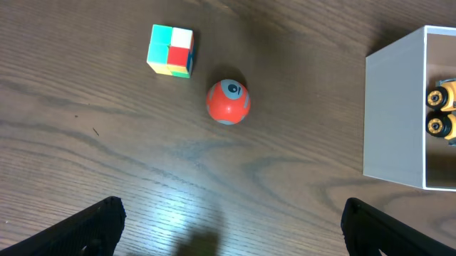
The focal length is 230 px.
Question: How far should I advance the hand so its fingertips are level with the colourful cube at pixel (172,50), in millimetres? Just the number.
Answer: 228

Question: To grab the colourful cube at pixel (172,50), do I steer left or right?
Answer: left

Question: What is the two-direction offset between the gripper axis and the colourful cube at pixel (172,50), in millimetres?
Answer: left 71 / up 32

